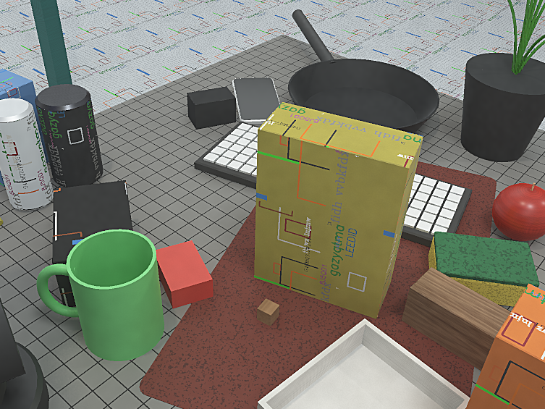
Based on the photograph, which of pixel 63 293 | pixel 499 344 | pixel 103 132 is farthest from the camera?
pixel 103 132

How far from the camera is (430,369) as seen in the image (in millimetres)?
537

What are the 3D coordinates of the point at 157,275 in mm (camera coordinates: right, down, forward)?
(-108, 66, 556)

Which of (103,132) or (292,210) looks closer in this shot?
(292,210)

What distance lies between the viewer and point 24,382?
1.675ft

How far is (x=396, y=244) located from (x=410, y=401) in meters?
0.151

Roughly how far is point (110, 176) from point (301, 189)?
34.9cm

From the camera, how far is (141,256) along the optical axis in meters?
0.586

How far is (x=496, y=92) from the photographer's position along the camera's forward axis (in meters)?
0.798

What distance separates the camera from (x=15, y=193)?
0.726 meters

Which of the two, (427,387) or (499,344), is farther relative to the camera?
(427,387)

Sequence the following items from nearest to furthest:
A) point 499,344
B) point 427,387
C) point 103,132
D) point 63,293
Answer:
point 499,344 → point 427,387 → point 63,293 → point 103,132

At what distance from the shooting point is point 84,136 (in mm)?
747

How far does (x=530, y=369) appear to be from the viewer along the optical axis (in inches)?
15.62

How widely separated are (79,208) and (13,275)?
10.7 centimetres

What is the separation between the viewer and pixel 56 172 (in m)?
0.774

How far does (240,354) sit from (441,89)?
239.5 cm

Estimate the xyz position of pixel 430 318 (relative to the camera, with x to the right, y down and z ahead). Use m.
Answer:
(0.158, 0.115, 0.593)

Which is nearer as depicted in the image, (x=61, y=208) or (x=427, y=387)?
(x=427, y=387)

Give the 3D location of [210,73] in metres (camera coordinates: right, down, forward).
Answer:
(-0.112, -0.236, 1.071)

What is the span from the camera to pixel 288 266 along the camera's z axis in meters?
0.634

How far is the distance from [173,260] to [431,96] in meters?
0.530

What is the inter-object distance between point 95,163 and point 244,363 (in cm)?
35.8
